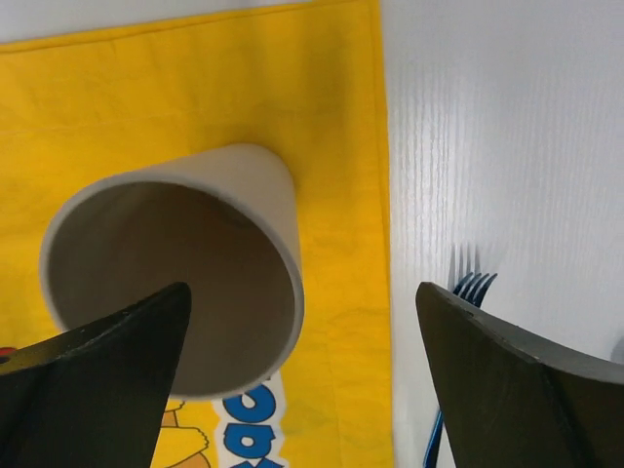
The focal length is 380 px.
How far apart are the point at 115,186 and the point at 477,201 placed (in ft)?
0.675

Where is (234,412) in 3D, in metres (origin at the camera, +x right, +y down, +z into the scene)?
(-0.065, 0.147, 0.319)

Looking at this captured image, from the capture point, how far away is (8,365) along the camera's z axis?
7.3cm

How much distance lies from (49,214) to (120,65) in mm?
113

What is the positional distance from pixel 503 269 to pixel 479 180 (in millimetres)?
67

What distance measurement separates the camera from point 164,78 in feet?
0.715

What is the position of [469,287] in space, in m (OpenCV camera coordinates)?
(0.109, 0.035, 0.265)

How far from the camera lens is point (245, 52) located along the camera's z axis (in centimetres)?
21.2

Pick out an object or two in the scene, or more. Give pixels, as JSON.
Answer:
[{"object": "cup", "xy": [196, 293]}]

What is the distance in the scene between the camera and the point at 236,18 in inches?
8.09

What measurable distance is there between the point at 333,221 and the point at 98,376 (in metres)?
0.180

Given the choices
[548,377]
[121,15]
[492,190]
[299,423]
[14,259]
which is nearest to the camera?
[548,377]

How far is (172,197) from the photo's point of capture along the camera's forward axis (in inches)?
7.96

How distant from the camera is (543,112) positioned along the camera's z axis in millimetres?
219

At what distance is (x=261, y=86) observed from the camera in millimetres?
218

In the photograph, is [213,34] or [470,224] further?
[470,224]

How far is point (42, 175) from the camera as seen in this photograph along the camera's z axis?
243 mm

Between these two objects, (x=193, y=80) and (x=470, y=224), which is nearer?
(x=193, y=80)
